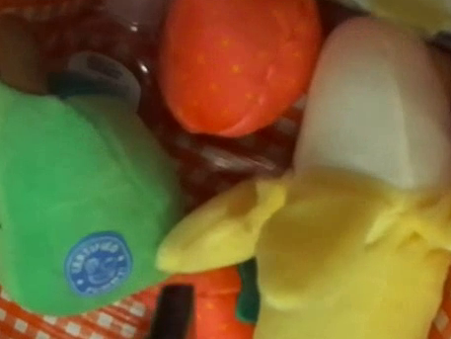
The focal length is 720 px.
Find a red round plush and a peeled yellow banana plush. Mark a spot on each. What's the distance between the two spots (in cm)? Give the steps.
Red round plush: at (242, 35), depth: about 19.9 cm
Peeled yellow banana plush: at (356, 227), depth: about 19.3 cm
Difference across the image: about 6.1 cm
Depth difference = 19.9 - 19.3 = 0.6 cm
Total distance = sqrt(difference across the image^2 + depth difference^2) = sqrt(6.1^2 + 0.6^2) = 6.1 cm
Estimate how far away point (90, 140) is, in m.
0.19
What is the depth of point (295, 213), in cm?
19.7
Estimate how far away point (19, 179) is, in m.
0.19
